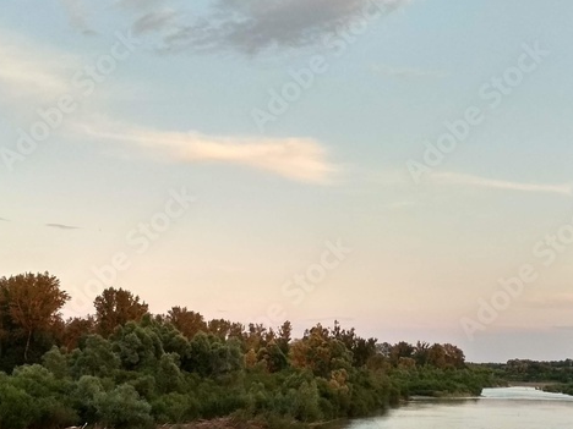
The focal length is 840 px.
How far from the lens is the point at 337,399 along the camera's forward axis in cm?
7657

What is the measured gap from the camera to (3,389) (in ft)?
146

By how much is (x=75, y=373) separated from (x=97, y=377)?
2.42m

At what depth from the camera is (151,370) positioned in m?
59.5

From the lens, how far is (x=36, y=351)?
7264 cm

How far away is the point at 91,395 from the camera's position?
48274mm

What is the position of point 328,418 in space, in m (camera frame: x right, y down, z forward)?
(3.68, 17.65, 72.51)

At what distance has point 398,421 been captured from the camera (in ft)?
238

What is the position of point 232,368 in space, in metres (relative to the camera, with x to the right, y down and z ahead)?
(-4.24, 12.31, 68.02)

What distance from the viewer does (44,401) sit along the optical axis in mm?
45412

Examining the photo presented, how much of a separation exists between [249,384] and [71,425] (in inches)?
971

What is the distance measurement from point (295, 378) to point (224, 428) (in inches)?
894

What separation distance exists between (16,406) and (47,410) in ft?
6.18

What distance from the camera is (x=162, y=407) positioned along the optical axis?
173ft

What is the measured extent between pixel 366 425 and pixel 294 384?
8267 mm

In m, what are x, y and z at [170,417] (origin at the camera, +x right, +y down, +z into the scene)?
(-6.97, 12.44, 52.54)

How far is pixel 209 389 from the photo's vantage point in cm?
6116

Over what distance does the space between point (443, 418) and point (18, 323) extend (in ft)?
124
